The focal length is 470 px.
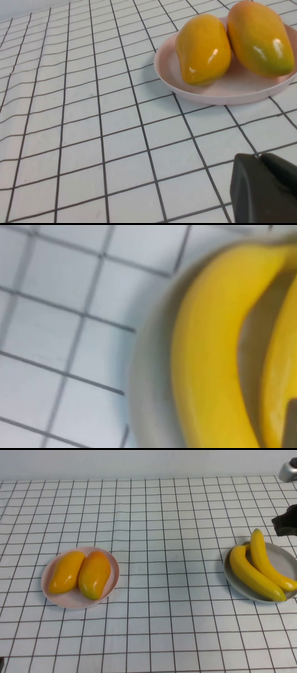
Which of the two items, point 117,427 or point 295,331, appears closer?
point 295,331

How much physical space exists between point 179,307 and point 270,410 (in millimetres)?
82

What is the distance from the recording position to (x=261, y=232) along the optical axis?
293mm

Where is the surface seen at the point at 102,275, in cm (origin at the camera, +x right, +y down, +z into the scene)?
(-3.1, -4.1, 31.2)

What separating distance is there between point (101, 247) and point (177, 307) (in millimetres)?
69

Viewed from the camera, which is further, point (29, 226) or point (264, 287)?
point (29, 226)

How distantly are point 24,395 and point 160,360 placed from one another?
3.68 inches

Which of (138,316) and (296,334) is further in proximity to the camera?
(138,316)

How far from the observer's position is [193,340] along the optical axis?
0.254 metres

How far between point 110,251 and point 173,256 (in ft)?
0.138

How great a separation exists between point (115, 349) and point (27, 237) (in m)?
0.098

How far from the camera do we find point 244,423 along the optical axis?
0.252 meters

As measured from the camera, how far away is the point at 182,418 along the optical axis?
0.258 meters

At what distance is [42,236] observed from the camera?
0.319 m

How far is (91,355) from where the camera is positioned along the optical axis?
30.7 cm

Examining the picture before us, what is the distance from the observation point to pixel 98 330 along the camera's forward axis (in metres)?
0.309

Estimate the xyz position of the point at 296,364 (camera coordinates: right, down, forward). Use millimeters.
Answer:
(77, 15, 246)

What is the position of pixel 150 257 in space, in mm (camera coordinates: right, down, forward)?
(2, -52, 309)

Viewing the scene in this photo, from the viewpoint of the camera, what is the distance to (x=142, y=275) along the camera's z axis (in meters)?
0.309

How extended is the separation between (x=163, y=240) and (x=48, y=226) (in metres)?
0.078

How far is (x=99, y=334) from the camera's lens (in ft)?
1.011
